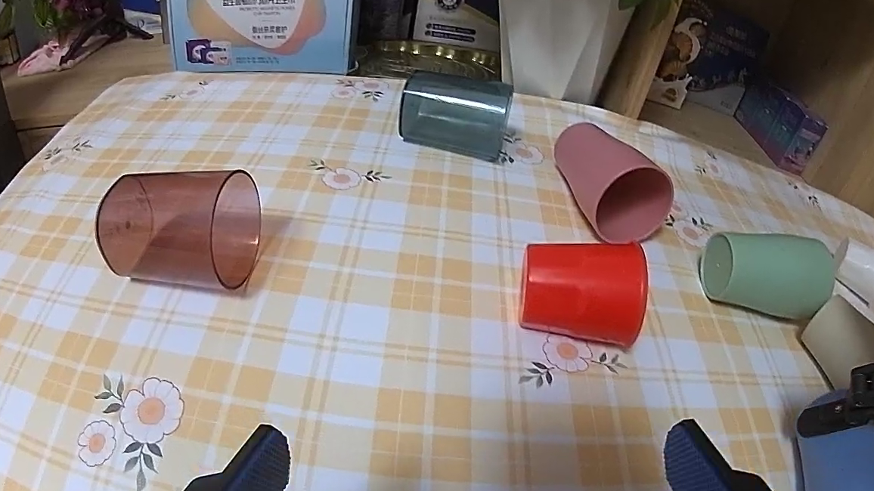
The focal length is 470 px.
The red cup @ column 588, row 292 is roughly 7.1 centimeters across.
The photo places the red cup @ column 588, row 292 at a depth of 24.9 centimeters.
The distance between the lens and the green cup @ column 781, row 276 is 30.2 centimeters.
